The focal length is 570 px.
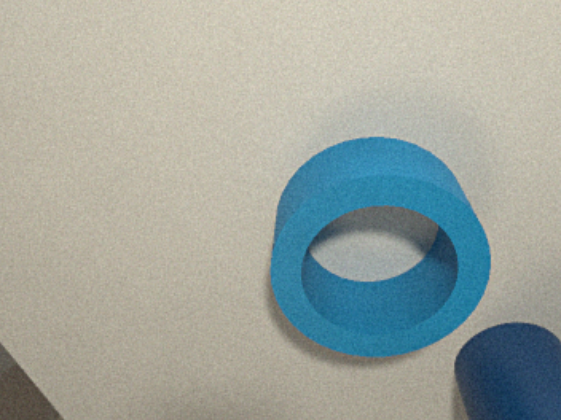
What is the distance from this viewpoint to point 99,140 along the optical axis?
0.999 ft

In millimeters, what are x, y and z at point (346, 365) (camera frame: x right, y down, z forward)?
(43, 101, 370)

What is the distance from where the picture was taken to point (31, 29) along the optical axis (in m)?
0.279

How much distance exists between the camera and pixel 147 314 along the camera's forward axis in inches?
14.11

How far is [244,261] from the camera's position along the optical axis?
1.104 ft

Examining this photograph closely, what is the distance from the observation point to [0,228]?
1.094 ft

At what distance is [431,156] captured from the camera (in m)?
0.292

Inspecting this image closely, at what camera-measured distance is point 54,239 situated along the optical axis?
0.335 m

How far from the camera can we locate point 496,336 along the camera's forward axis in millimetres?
342

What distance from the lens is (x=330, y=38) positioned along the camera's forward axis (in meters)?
0.275

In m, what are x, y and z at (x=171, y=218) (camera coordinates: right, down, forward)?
(-0.062, 0.005, 0.325)
